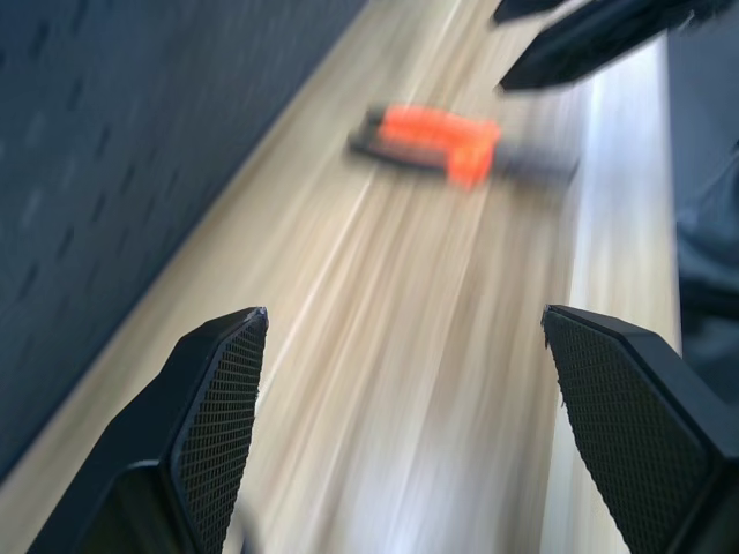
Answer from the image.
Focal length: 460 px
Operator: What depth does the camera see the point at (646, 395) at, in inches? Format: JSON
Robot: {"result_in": 2.7}
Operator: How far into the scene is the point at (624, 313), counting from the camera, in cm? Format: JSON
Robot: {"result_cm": 23.9}
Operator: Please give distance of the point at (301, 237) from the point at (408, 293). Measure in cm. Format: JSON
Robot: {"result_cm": 7.8}
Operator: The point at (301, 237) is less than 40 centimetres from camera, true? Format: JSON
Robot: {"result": true}
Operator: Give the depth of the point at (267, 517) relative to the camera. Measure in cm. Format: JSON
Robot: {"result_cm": 19.5}
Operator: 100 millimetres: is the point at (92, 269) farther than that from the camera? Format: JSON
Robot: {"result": true}
